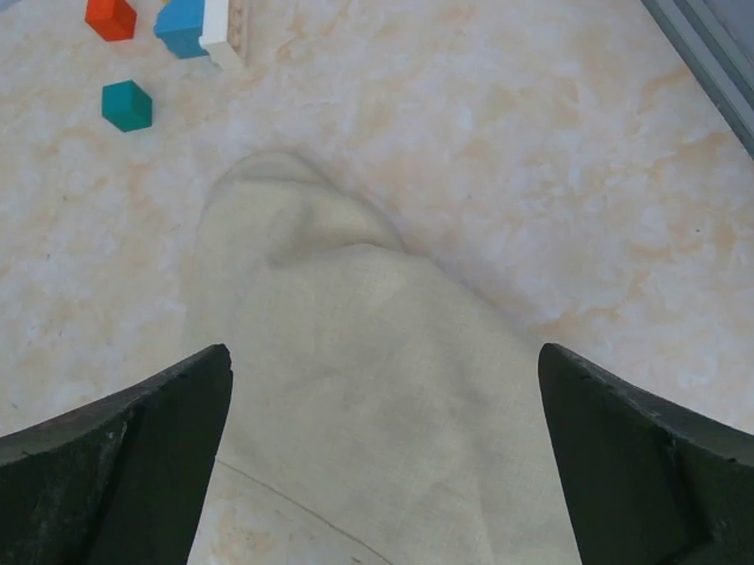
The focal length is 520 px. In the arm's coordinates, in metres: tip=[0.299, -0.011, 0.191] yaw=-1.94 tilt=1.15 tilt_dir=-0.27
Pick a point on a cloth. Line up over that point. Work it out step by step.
Cloth: at (385, 431)
Spot straight below the gripper: (440, 388)
Error right in the picture ≈ -0.033 m
Error up in the picture ≈ -0.023 m
Picture right, in the arm's axes = (cos(yaw), sin(yaw)) = (cos(-1.94), sin(-1.94)) = (-0.361, -0.933)
Picture up, in the arm's axes = (-sin(yaw), cos(yaw)) = (0.933, -0.361)
Move = error right · picture right + error up · picture up = -0.033 · (-0.361, -0.933) + (-0.023) · (0.933, -0.361) = (-0.010, 0.039) m
Goal = tip + move = (0.299, -0.011) + (-0.010, 0.039) = (0.289, 0.028) m
Distance to move = √((-0.010)² + 0.039²) = 0.040 m
Lined up before moving (within 0.02 m)? 0.040 ≥ 0.02, so no
